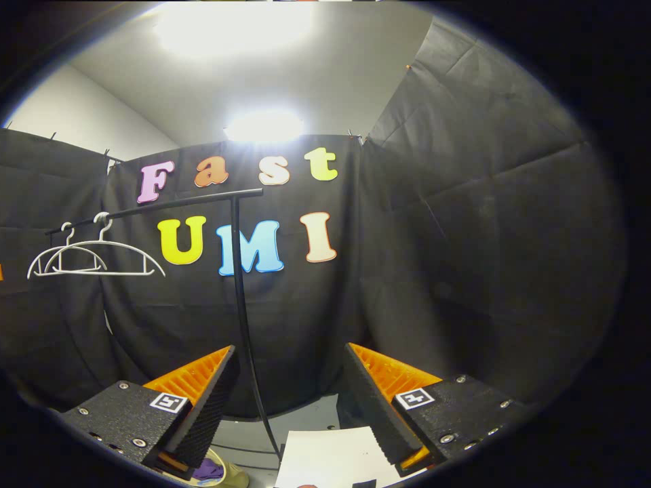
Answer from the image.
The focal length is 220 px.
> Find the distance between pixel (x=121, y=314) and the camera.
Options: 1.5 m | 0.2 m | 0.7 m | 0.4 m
0.7 m
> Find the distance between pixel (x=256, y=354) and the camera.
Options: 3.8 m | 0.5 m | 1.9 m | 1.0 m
1.0 m
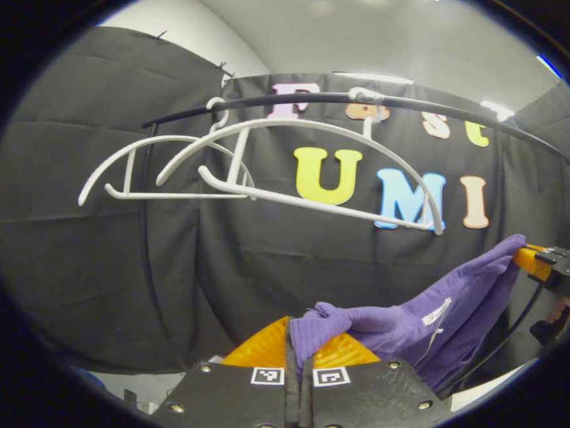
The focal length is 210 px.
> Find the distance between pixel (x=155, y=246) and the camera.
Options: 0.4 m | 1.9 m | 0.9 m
0.9 m
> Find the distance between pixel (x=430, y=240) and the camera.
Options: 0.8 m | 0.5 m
0.8 m
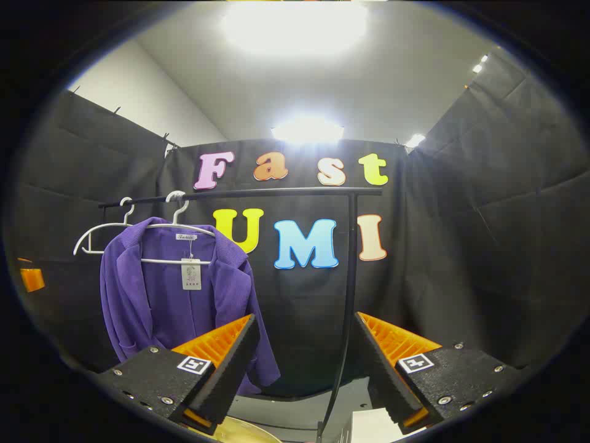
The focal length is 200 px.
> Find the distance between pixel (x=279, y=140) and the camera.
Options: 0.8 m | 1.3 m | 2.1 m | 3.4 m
1.3 m
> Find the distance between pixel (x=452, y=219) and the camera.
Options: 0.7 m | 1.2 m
0.7 m
